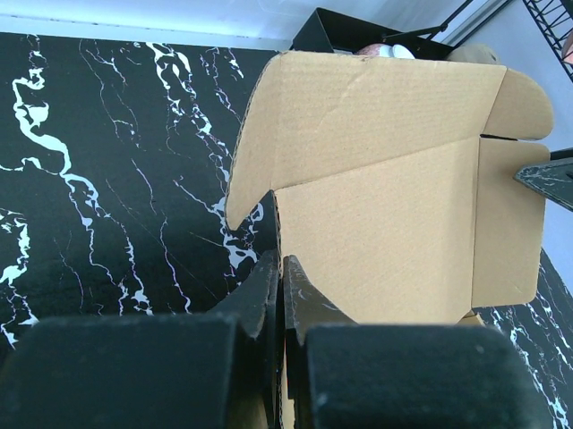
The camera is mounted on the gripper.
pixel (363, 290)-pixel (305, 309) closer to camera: Pixel (305, 309).
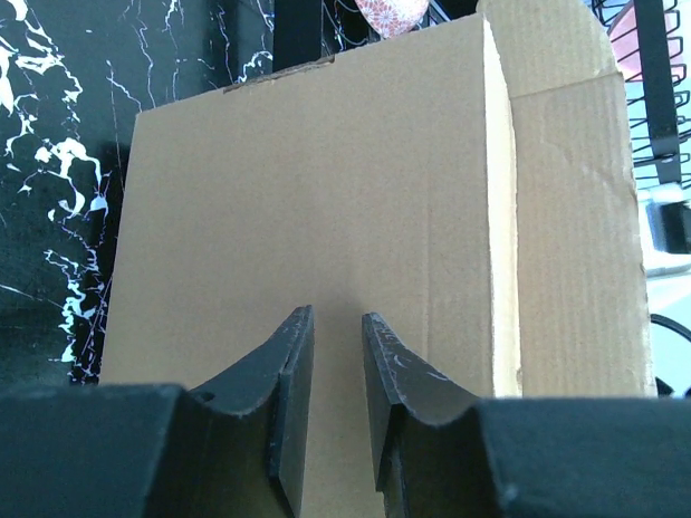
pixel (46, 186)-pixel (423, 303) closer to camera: Pixel (423, 303).
